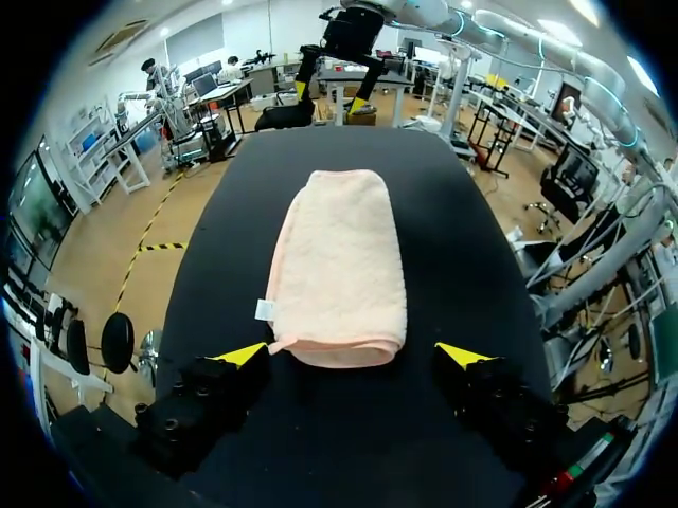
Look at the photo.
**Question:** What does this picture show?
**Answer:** It shows a wide-angle view of a folded light pink towel on a black table between two yellow-tipped robot grippers, in a busy lab-like room.

**Question:** How far away from the viewer does the spot at pixel x=177, y=126 sit? Roughly is fine.
**Answer:** 144 cm

**Question:** How much distance separates the camera from the spot at pixel x=191, y=262? Roughly is fine.
**Answer:** 35 cm

**Question:** please estimate depth for the spot at pixel x=515, y=164
Roughly is fine.
**Answer:** 212 cm

**Question:** please estimate depth for the towel located at x=339, y=266
Roughly is fine.
**Answer:** 32 cm

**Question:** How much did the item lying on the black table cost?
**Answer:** Can't tell from the photo.

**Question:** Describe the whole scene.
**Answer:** A folded, pale pink towel with a small white tag lies on a black table, with two black grippers with yellow tips on either side of the near end. Around the table is a bright room that looks like a lab or workshop, with robot arms, desks, shelves, chairs and computer equipment. The floor is tan, with yellow and black tape marking part of it on the left.

